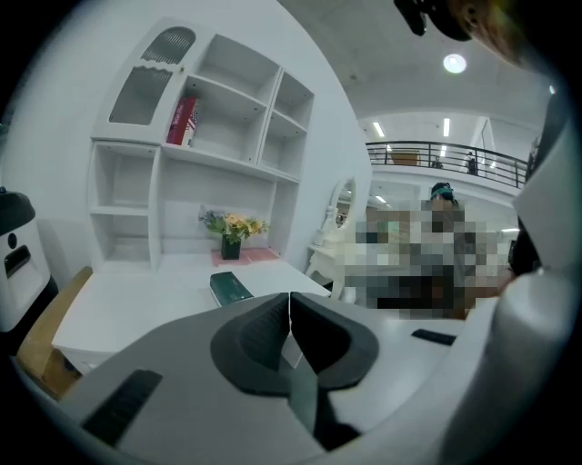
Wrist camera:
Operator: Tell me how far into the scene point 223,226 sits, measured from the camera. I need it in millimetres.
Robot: about 702 millimeters
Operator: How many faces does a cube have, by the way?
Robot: A cube has six faces.
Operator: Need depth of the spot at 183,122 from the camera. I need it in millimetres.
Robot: about 401 millimeters
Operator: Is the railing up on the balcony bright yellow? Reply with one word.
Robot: No, black.
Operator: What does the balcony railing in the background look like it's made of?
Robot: It looks like it's made of dark metal.
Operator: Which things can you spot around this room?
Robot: There is a white desk with shelves, a vase of flowers, a dark green box-like item, something red on a shelf, a white vanity with a mirror, a balcony railing, ceiling lights and a person who has been blurred out.
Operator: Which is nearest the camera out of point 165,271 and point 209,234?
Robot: point 165,271
